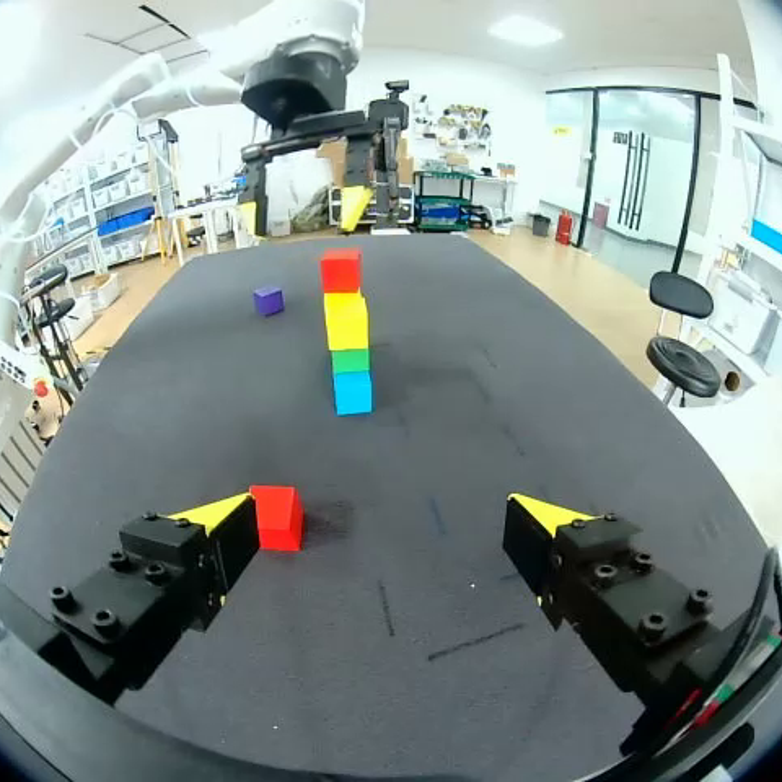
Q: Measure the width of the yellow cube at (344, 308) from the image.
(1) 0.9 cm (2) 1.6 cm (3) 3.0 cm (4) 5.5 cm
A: 3
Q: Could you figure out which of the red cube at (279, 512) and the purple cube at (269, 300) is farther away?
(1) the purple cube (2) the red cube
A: 1
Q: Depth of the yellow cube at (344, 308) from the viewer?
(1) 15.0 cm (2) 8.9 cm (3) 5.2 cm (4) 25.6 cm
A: 4
